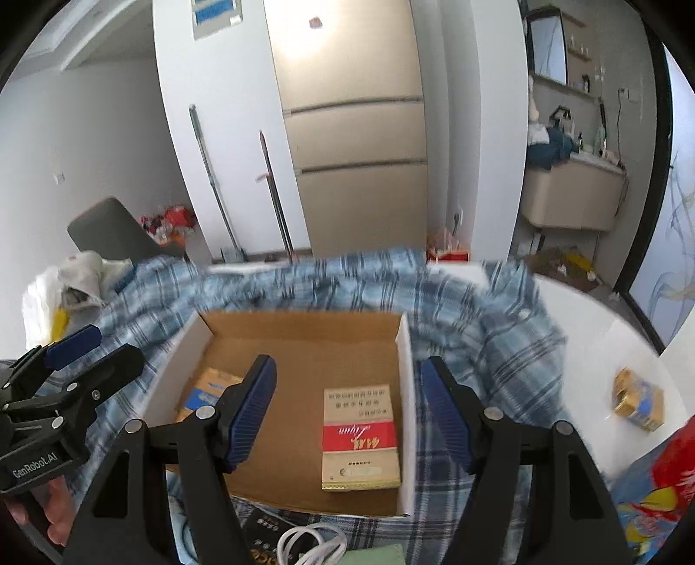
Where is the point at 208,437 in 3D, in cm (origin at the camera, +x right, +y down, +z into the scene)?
(-4.0, 4.3, 6.2)

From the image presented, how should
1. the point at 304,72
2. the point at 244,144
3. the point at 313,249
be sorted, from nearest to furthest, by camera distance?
the point at 304,72 < the point at 313,249 < the point at 244,144

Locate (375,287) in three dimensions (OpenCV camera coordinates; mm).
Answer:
(36, -4, 338)

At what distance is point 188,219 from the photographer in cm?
256.7

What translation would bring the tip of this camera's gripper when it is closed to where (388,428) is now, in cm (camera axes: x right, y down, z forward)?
(3.1, 7.0, 5.5)

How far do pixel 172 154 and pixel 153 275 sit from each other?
325.4 cm

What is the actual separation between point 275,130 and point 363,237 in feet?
2.75

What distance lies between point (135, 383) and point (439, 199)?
1.70 meters

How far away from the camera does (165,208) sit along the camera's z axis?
8.649ft

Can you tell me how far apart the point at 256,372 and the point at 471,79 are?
1.30 meters

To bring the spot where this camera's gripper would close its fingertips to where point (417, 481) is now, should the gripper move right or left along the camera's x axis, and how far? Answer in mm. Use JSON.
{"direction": "right", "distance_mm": 55}

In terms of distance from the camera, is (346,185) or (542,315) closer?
(542,315)

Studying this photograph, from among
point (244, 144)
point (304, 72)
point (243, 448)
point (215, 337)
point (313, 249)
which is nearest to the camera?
point (243, 448)

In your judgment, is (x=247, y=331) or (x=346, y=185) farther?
(x=346, y=185)

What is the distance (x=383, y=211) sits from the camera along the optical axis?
3.492ft

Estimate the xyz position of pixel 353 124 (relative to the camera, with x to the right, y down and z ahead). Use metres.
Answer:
(0.025, -0.608, 0.845)

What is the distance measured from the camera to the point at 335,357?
10.66 inches

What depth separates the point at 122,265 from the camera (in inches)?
17.62

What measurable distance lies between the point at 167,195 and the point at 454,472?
361.0 centimetres

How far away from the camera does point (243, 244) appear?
180.3 centimetres

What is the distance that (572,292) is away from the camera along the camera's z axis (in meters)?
0.29

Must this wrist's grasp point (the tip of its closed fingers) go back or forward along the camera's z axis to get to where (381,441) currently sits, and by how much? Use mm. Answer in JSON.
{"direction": "forward", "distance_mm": 47}

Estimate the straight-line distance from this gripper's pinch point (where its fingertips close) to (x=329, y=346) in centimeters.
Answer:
15.6

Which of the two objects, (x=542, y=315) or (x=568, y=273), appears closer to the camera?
(x=542, y=315)

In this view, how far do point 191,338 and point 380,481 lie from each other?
0.25 m

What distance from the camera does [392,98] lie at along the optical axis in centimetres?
76.6

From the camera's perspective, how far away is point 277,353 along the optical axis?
0.922ft
